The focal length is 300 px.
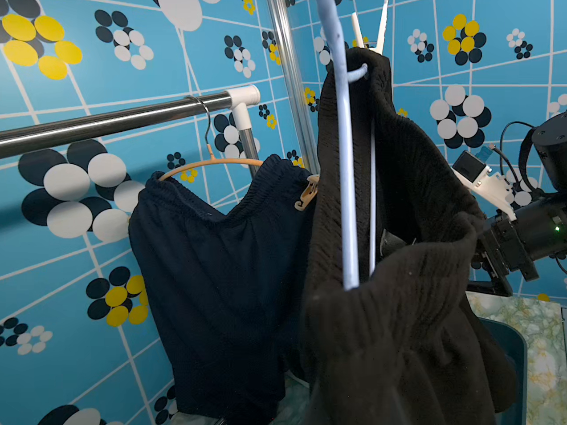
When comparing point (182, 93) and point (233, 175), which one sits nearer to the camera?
point (182, 93)

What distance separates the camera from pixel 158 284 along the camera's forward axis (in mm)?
550

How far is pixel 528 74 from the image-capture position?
1.656 ft

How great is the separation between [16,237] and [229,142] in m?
0.401

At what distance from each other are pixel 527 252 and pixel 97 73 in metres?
0.686

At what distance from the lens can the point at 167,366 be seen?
69.7 centimetres

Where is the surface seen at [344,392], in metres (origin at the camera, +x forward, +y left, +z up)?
(0.062, -0.013, -0.035)

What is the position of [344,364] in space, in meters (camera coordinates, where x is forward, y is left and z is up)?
(0.064, -0.014, -0.031)

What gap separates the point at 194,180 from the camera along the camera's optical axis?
2.343 ft

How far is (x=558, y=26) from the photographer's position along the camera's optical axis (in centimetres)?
44.6

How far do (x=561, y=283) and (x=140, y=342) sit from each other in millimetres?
946

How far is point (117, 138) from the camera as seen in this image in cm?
60.7

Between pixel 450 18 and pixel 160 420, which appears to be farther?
pixel 160 420

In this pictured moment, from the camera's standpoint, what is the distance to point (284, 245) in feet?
1.466

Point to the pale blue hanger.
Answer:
[344, 155]

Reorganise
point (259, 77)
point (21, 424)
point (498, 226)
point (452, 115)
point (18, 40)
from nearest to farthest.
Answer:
point (498, 226) → point (18, 40) → point (21, 424) → point (452, 115) → point (259, 77)

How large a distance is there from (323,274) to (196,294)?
0.477 m

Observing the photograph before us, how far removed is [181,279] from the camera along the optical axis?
1.693 feet
